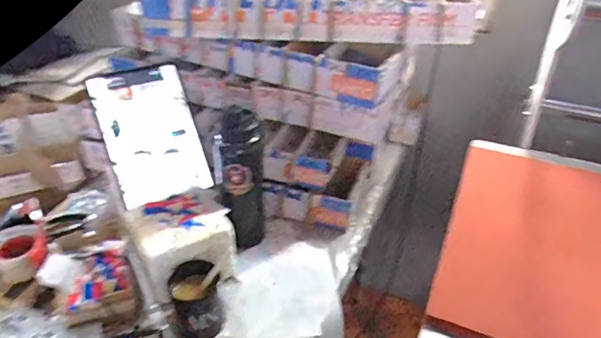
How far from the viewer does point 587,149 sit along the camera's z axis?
1.093 m

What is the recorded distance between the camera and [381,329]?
1.785 metres

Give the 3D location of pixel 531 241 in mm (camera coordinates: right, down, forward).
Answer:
(534, 168, 1074)

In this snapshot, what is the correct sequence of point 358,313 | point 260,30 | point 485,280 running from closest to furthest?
point 260,30 < point 485,280 < point 358,313

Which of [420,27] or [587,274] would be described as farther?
[587,274]

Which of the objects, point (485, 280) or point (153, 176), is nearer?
point (153, 176)

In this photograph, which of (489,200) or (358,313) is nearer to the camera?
(489,200)

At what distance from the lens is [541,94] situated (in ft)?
3.474

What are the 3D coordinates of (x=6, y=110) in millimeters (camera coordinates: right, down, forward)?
(-772, -154, 1218)

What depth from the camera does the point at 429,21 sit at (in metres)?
0.866

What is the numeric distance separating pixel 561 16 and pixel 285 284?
2.133 feet

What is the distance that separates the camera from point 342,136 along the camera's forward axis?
949mm

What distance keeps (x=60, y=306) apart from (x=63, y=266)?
0.199 ft

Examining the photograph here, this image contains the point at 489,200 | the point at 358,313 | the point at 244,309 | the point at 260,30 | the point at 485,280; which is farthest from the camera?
the point at 358,313

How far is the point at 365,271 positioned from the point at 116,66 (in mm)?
1087

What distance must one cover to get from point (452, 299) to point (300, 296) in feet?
2.048

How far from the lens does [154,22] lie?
0.879 metres

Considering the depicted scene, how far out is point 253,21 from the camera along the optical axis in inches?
33.97

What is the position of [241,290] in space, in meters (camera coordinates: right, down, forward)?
(-0.102, 0.210, 0.802)

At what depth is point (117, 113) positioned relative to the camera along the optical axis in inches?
32.40

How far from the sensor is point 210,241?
0.761 meters

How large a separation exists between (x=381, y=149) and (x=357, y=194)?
13.0 centimetres

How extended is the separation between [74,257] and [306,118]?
1.592ft
